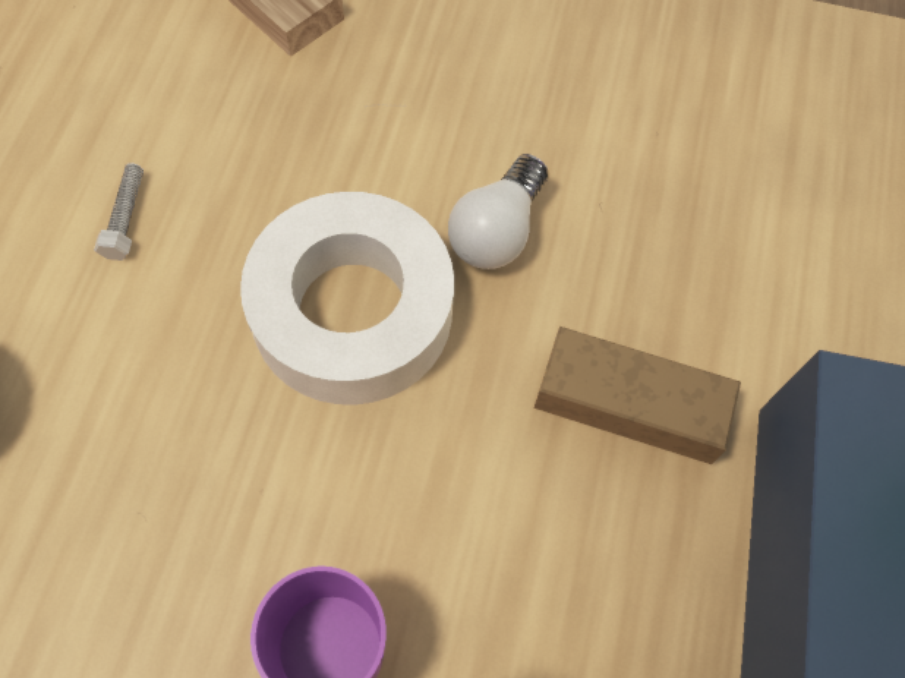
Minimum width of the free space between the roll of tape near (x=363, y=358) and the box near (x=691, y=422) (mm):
31 mm
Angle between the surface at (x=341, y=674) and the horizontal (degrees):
0 degrees
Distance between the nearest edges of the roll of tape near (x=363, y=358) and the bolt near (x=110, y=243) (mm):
40 mm
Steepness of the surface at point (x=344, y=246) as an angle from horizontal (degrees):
90 degrees
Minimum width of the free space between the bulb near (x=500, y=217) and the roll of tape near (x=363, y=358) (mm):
4 mm
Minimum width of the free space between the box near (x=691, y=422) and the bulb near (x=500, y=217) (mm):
26 mm
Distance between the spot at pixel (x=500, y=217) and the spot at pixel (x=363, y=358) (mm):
57 mm
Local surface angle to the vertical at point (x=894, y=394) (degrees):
90 degrees
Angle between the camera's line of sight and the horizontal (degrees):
66 degrees
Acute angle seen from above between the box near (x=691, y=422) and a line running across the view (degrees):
18 degrees
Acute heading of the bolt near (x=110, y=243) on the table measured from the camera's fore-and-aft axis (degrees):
2 degrees
